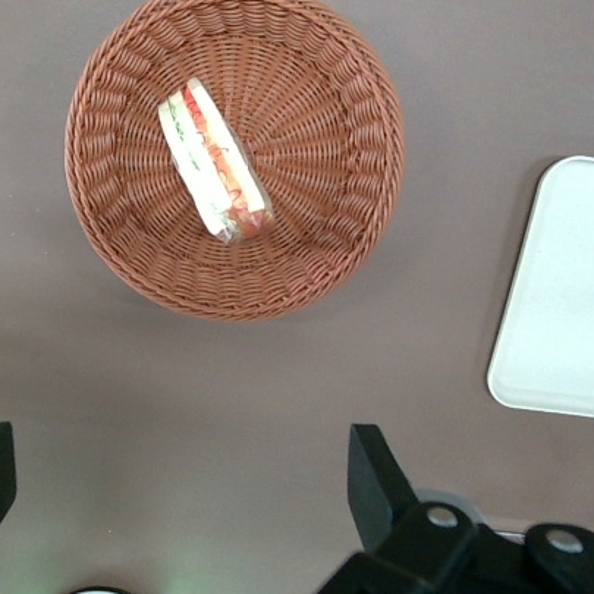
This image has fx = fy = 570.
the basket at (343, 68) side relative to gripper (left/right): right
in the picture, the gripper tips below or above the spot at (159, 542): above
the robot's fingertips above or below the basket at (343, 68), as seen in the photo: below
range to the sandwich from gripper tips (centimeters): 31.3
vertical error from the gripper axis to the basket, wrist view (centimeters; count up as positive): 15.2
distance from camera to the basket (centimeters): 49.0
